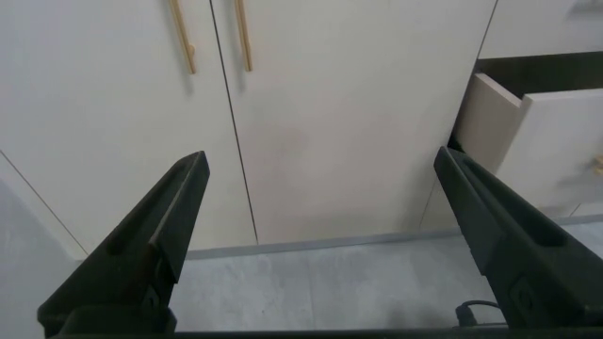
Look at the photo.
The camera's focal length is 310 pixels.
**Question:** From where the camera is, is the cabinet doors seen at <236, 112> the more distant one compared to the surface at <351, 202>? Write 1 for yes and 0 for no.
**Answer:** 0

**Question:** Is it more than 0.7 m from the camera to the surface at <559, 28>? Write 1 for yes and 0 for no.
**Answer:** 0

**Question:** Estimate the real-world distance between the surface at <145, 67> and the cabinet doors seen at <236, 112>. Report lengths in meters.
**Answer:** 0.136 m.

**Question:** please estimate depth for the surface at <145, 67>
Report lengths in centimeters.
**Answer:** 41.3 cm.

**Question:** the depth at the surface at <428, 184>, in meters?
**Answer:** 0.646 m.

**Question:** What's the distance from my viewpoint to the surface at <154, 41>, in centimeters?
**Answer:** 39.3 cm.

